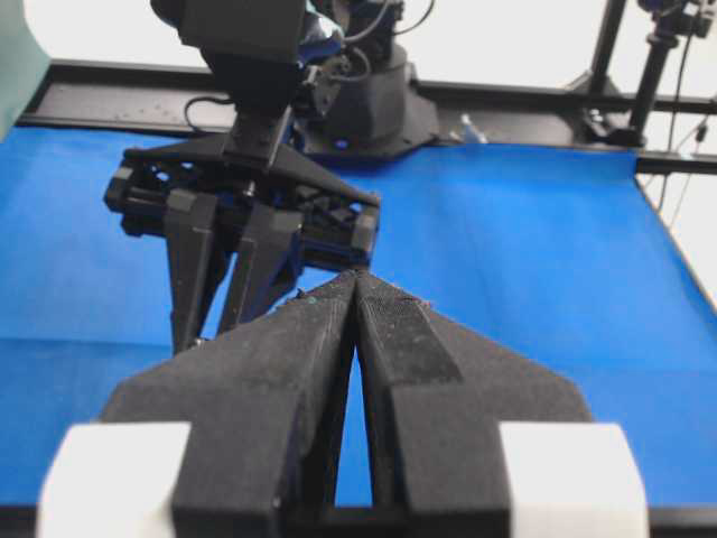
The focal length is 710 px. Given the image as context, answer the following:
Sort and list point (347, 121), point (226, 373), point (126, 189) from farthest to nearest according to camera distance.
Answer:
point (347, 121), point (126, 189), point (226, 373)

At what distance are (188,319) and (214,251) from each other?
0.044m

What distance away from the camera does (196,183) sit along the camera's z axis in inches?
13.22

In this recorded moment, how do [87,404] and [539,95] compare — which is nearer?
[87,404]

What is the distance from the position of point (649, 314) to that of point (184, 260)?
0.403 m

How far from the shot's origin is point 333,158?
2.307 feet

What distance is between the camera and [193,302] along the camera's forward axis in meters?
0.288

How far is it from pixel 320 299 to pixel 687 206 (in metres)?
0.735

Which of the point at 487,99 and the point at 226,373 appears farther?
the point at 487,99

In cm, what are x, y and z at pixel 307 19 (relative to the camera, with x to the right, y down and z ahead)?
(-1.6, -10.3, 30.0)

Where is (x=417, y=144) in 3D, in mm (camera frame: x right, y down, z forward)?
(73, -123, 724)

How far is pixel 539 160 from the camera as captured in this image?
0.734m

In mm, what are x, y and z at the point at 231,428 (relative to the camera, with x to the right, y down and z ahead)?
(-9, 12, 53)

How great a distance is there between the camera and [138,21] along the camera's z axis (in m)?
0.976

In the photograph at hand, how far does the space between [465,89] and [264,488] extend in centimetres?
84.3

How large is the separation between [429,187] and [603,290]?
192mm

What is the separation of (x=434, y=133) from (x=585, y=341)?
301 mm

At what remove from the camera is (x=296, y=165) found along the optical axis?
33.3 centimetres

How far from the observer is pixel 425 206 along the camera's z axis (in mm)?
657

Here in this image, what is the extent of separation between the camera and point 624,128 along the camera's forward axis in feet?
2.585

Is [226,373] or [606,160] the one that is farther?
[606,160]

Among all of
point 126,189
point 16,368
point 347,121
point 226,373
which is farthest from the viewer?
point 347,121

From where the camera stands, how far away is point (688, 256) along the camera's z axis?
62.5cm
